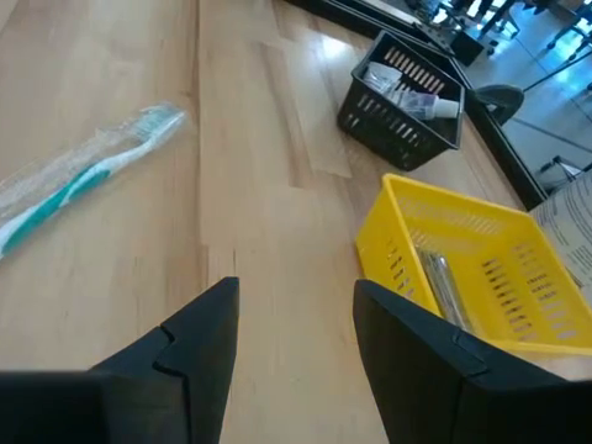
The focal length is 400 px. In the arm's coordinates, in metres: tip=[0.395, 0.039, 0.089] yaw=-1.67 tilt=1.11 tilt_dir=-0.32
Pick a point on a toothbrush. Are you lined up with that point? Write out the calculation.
Toothbrush: at (156, 127)
Where the gripper would land if lowered vertically: (198, 401)
Offset right in the picture ≈ -0.051 m
Offset up in the picture ≈ 0.157 m
Picture right, in the arm's axes = (cos(yaw), sin(yaw)) = (cos(-1.67), sin(-1.67)) = (-0.099, -0.995)
Picture up, in the arm's axes = (-sin(yaw), cos(yaw)) = (0.995, -0.099)
Move = offset right * picture right + offset up * picture up = -0.051 * (-0.099, -0.995) + 0.157 * (0.995, -0.099) = (0.161, 0.035) m
Goal = tip + move = (0.395, 0.039) + (0.161, 0.035) = (0.556, 0.074) m
Distance to move = sqrt(0.161^2 + 0.035^2) = 0.165 m
Lined up (within 0.02 m)? 0.165 >= 0.02, so no
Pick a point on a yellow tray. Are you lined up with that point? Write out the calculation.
Yellow tray: at (529, 312)
Where the gripper would land if lowered vertically: (198, 401)
Offset right in the picture ≈ 0.237 m
Offset up in the picture ≈ 0.085 m
Picture right, in the arm's axes = (cos(yaw), sin(yaw)) = (cos(-1.67), sin(-1.67)) = (-0.099, -0.995)
Picture up, in the arm's axes = (-sin(yaw), cos(yaw)) = (0.995, -0.099)
Move = offset right * picture right + offset up * picture up = 0.237 * (-0.099, -0.995) + 0.085 * (0.995, -0.099) = (0.061, -0.244) m
Goal = tip + move = (0.395, 0.039) + (0.061, -0.244) = (0.456, -0.205) m
Distance to move = sqrt(0.061^2 + (-0.244)^2) = 0.252 m
Lined up (within 0.02 m)? 0.252 >= 0.02, so no
